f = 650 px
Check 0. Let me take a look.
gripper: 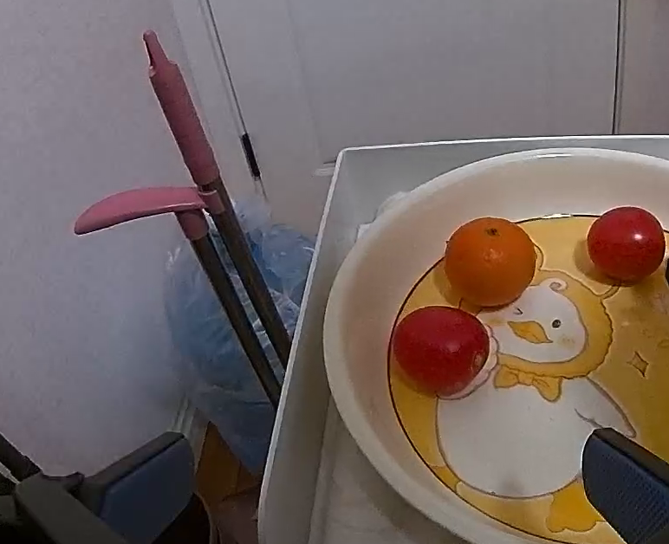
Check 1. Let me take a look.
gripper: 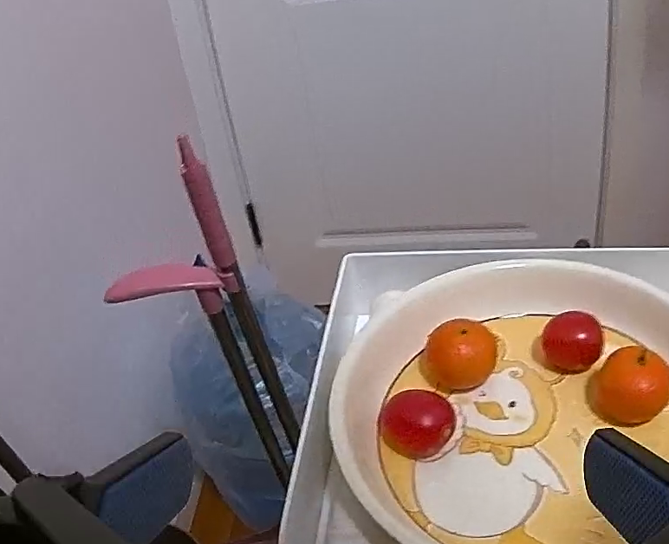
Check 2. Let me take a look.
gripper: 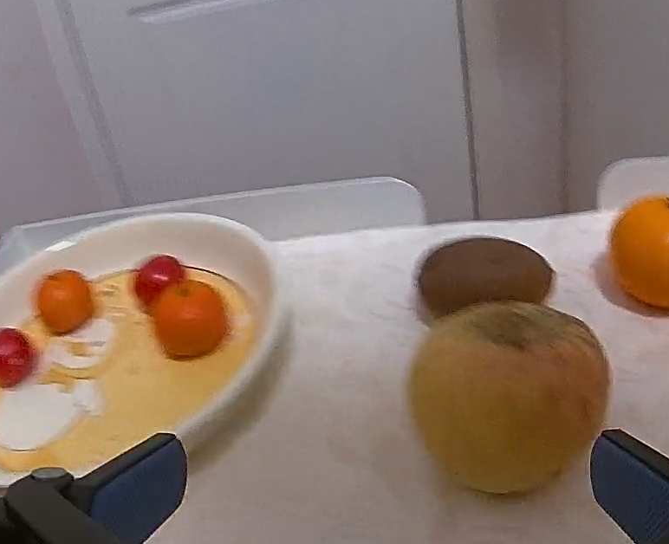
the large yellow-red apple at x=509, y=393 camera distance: 193 mm
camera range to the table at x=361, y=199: 367 mm
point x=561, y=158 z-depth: 1248 mm
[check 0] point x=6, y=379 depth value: 670 mm
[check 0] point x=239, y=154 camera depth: 1342 mm
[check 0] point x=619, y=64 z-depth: 1087 mm
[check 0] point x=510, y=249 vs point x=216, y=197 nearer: point x=510, y=249
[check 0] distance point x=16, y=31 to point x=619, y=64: 1009 mm
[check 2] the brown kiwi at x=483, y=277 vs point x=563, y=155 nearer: the brown kiwi at x=483, y=277
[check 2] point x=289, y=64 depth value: 1187 mm
